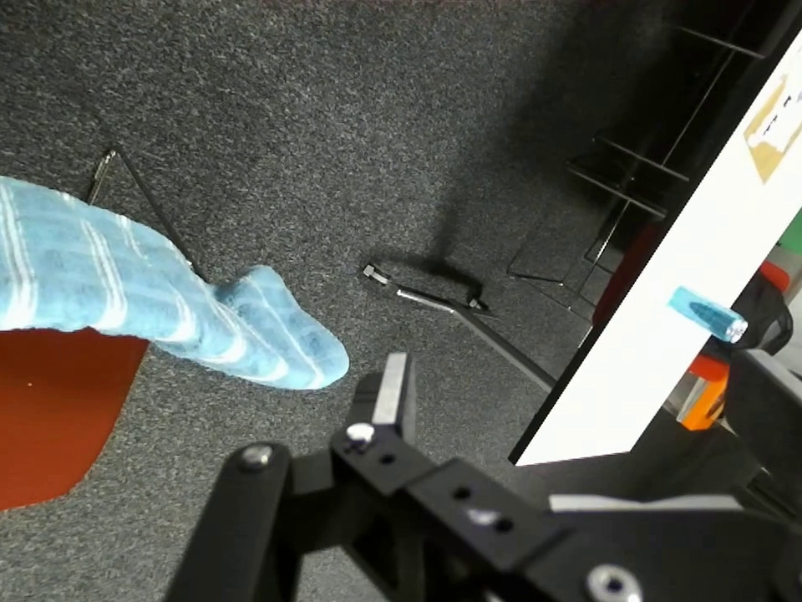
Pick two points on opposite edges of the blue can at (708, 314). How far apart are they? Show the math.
Actual size ≈ 16.9 cm
Endpoints: (673, 292), (742, 335)
Size in pixels = sqrt((742 - 673)^2 + (335 - 292)^2) = 81 px
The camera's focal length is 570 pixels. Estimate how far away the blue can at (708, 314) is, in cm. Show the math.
Depth = focal length * actual size / size in pixels = 570 * 16.9 / 81 = 118.9 cm
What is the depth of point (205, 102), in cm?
112.9
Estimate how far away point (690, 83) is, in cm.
232.9
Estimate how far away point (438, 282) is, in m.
1.921
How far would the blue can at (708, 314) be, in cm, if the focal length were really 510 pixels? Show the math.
Depth = focal length * actual size / size in pixels = 510 * 16.9 / 81 = 106.4 cm
